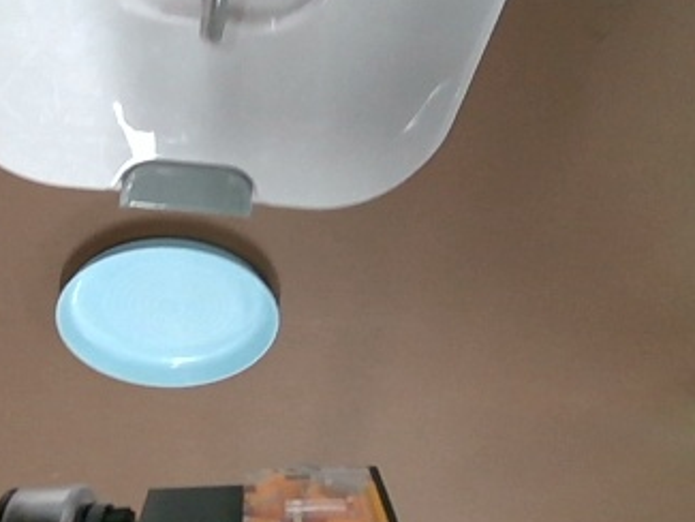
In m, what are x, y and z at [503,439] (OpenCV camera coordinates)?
(0.173, 0.200, 0.951)

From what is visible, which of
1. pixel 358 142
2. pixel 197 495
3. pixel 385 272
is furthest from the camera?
pixel 385 272

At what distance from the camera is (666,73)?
1.932ft

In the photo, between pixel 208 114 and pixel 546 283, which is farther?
pixel 546 283

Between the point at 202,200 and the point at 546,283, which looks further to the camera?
the point at 546,283

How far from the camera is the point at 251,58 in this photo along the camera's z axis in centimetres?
35.6

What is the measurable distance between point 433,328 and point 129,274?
285mm

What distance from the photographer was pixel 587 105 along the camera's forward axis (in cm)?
60.3

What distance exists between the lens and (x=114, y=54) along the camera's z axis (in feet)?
1.131

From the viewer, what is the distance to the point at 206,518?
130 mm

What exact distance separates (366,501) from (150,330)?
61.7cm

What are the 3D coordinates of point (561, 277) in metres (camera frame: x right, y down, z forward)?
(0.184, 0.014, 0.744)

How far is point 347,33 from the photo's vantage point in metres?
0.353

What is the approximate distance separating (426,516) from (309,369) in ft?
1.259

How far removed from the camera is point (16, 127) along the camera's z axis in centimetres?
36.6

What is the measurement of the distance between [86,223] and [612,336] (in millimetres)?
504

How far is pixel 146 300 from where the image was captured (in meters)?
0.695

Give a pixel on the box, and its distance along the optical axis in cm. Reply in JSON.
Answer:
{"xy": [39, 7], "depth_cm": 32.5}
